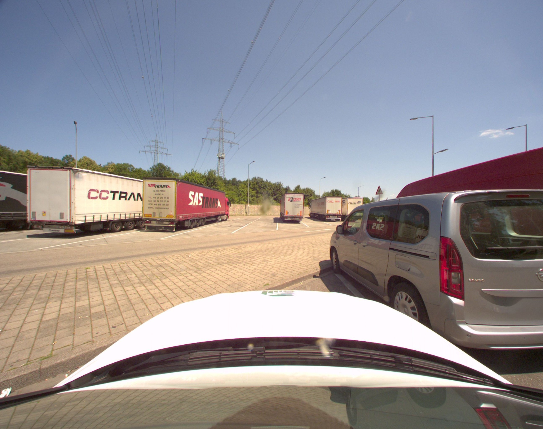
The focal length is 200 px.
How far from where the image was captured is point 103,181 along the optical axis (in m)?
13.4

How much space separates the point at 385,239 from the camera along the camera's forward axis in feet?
9.80

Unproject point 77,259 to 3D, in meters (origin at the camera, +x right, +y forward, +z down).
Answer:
(-6.48, 6.65, 1.50)

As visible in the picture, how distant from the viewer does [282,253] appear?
23.3 feet

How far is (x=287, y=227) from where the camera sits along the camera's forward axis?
843 inches

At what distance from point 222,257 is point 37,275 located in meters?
4.07

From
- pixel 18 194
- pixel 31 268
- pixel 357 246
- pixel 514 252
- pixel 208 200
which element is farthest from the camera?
pixel 208 200

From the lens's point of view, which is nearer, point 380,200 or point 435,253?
point 435,253

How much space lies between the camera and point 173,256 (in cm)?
639

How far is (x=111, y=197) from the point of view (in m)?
14.0

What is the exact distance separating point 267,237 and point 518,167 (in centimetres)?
1062

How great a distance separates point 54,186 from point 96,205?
6.90 feet

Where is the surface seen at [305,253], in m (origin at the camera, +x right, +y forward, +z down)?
(1.07, 7.12, 1.39)

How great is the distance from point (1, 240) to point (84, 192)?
440 cm

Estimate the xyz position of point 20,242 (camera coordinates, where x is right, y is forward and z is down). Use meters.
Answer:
(-13.20, 10.53, 1.48)

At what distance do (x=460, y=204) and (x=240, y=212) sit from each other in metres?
46.5

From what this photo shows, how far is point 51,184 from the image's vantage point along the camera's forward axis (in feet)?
37.4

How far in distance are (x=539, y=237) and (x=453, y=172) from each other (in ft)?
10.6

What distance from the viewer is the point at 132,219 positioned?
16.4 metres

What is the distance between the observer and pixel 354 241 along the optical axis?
12.7 feet

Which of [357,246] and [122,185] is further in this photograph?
[122,185]

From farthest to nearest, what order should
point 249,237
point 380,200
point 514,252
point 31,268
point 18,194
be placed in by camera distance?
point 18,194 → point 249,237 → point 31,268 → point 380,200 → point 514,252

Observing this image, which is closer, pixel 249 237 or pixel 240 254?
pixel 240 254
